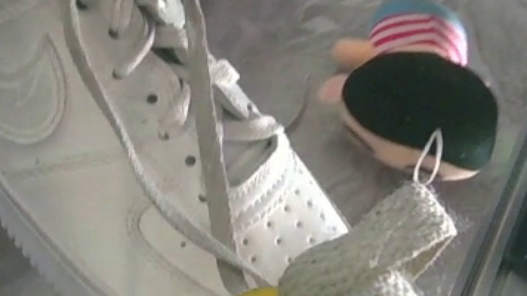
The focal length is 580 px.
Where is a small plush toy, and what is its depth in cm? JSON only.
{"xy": [407, 89], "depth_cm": 40.1}
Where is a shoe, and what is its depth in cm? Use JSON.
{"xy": [36, 24], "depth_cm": 18.0}
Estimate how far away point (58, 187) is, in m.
0.191
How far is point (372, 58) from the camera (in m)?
0.438
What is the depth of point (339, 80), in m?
0.430
